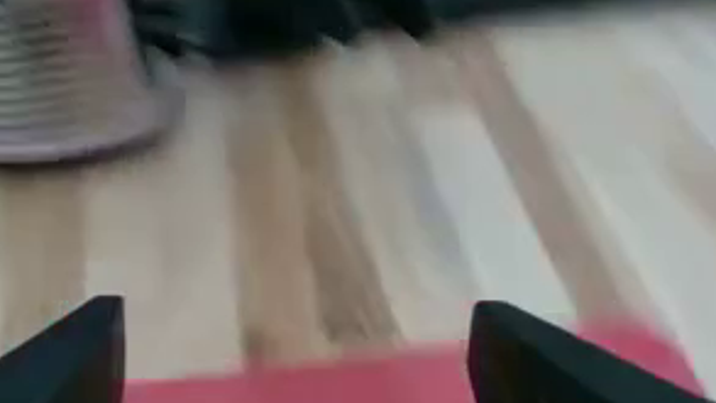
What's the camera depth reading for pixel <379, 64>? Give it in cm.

Pixel <379, 64> sits about 60.4 centimetres away.

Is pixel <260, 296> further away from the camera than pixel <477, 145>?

No

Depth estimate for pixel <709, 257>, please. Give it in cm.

The camera is 46.5 centimetres from pixel <709, 257>.

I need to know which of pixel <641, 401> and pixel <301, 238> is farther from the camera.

That's pixel <301, 238>.

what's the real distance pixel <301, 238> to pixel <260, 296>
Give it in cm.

Somewhere around 4.8 centimetres.

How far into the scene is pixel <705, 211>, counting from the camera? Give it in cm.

It's roughly 49.2 centimetres from the lens.

